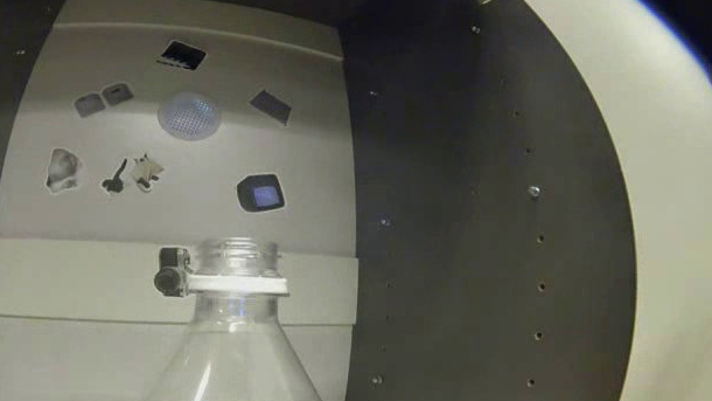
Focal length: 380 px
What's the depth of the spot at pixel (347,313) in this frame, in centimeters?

31.3 centimeters

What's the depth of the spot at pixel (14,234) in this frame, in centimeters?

19.7 centimeters

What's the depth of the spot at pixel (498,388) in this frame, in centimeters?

18.8 centimeters

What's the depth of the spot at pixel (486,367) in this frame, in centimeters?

20.1 centimeters

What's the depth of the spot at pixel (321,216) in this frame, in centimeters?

33.3 centimeters

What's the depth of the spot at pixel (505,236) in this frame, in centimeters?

21.8 centimeters

